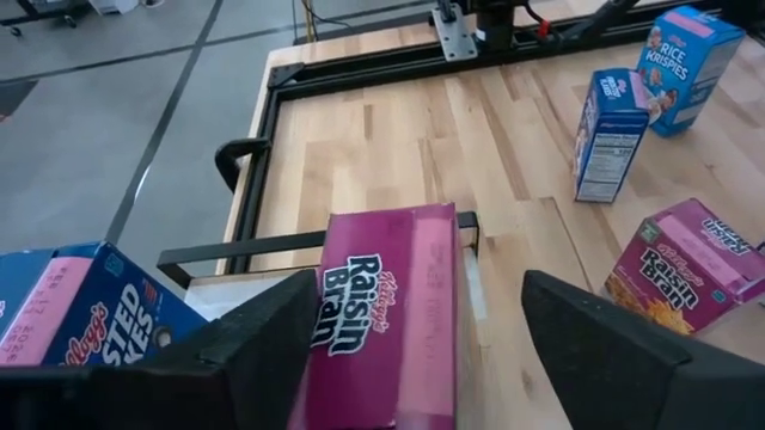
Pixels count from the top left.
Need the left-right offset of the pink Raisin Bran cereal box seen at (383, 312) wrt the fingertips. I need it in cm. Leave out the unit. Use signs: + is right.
-1.1
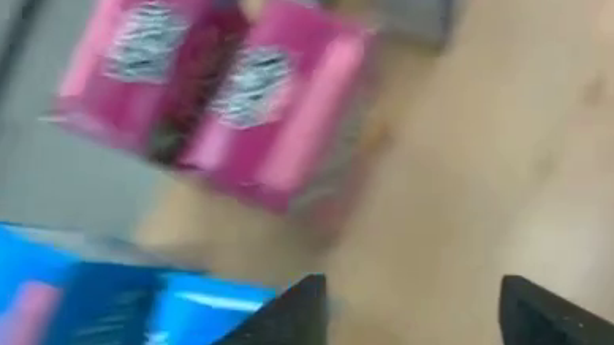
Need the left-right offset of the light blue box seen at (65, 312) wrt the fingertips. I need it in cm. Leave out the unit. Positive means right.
-11.5
